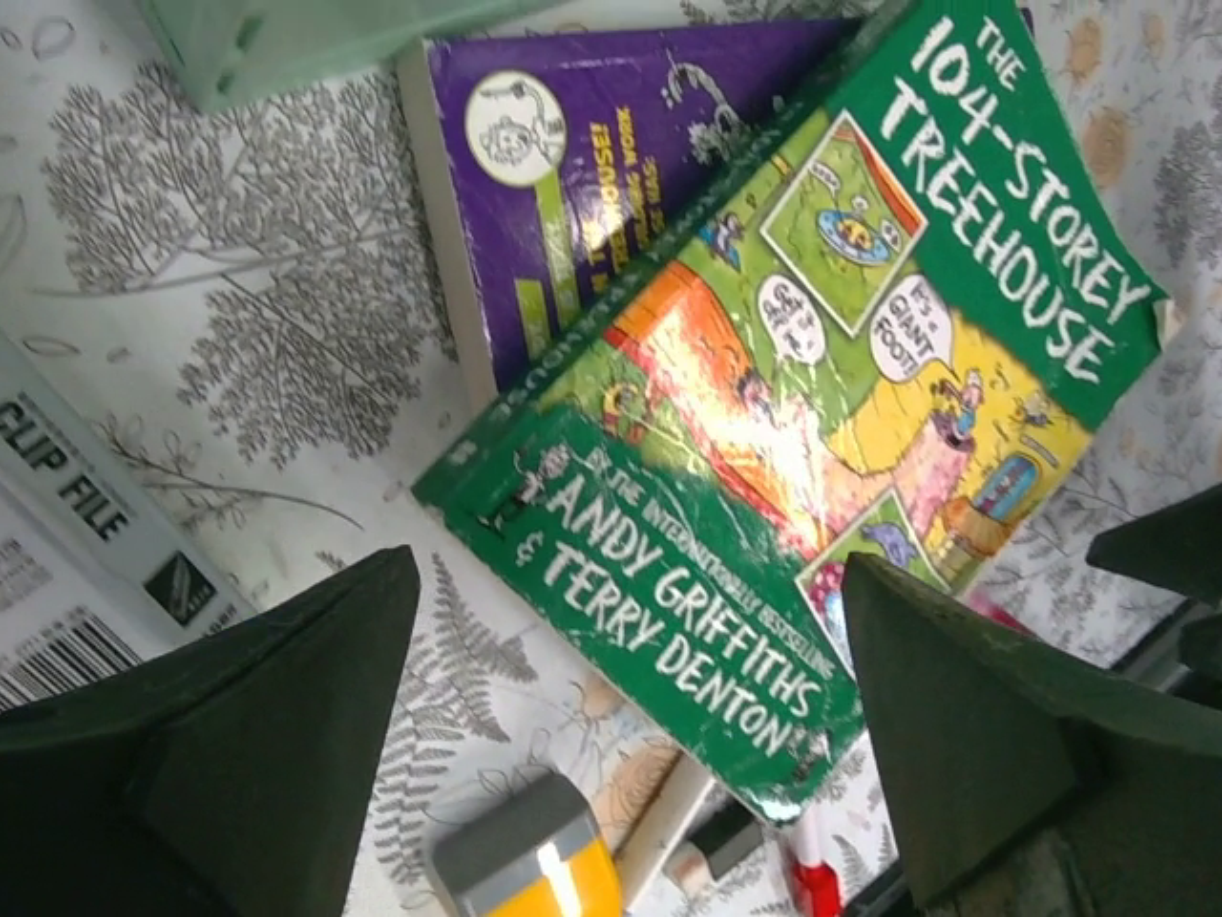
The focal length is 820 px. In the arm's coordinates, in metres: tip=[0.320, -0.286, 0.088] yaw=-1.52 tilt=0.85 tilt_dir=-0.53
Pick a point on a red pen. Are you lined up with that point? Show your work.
Red pen: pixel (810, 874)
Spot straight below the gripper: (555, 534)
Error right in the picture ~ 0.119 m
Error up in the picture ~ -0.155 m
Picture right, in the arm's axes = (cos(yaw), sin(yaw)) = (cos(-1.52), sin(-1.52)) = (0.051, -0.999)
Picture up, in the arm's axes = (-sin(yaw), cos(yaw)) = (0.999, 0.051)
Move = error right * picture right + error up * picture up = 0.119 * (0.051, -0.999) + (-0.155) * (0.999, 0.051) = (-0.149, -0.127) m
Target = tip + move = (0.320, -0.286) + (-0.149, -0.127) = (0.171, -0.413) m
Distance to move = sqrt((-0.149)**2 + (-0.127)**2) = 0.196 m
Lined up (within 0.02 m)? 0.196 >= 0.02, so no
